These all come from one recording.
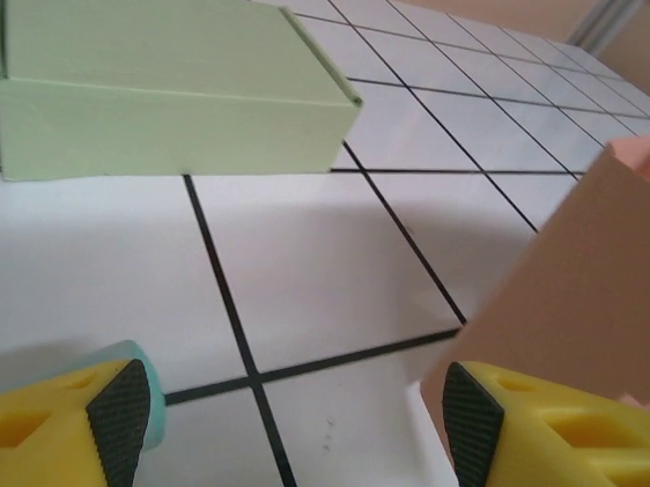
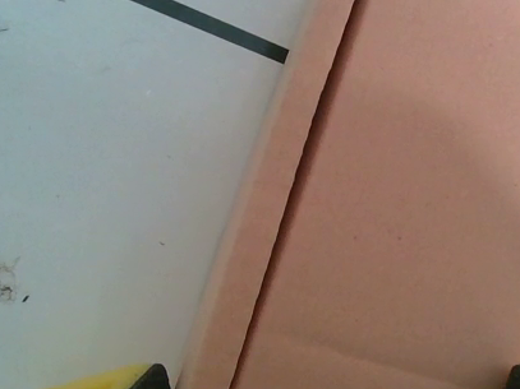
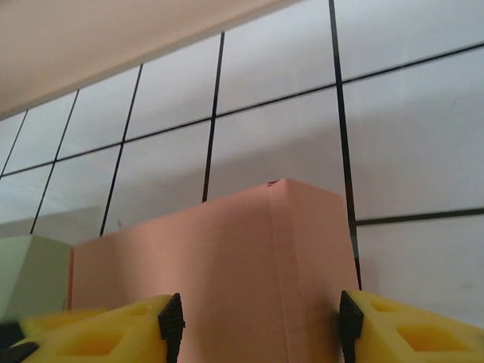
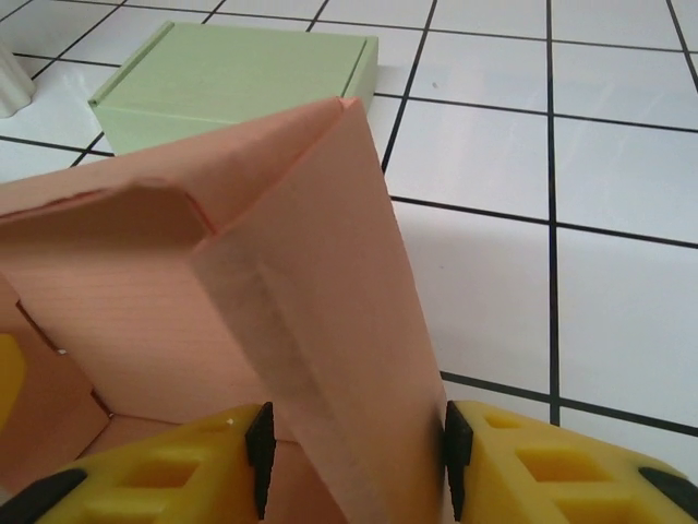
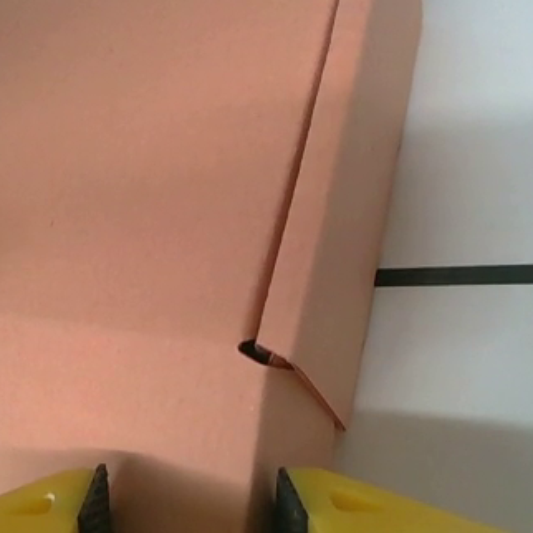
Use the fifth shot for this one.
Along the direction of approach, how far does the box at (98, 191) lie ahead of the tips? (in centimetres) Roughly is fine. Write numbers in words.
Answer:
Four centimetres.
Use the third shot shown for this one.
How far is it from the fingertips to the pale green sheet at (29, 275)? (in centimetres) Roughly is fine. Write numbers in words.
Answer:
Twenty-one centimetres.
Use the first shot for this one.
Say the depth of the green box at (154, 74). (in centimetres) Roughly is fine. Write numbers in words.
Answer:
Eighteen centimetres.
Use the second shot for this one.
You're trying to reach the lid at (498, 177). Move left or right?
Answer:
Right.
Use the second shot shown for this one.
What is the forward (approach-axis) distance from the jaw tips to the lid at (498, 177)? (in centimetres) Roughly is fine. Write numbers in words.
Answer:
One centimetre.
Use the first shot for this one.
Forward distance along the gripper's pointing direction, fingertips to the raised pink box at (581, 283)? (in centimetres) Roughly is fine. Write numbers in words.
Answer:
Two centimetres.
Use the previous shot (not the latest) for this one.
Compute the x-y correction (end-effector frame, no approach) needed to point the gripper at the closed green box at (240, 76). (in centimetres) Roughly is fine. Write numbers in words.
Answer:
Seven centimetres to the left; six centimetres up.
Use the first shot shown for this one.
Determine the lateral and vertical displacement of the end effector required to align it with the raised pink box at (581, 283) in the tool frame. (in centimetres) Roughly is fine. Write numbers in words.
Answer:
Seven centimetres to the right; one centimetre up.
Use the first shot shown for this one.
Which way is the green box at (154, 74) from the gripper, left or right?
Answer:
Left.
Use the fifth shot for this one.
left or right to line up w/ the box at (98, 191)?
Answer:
Left.
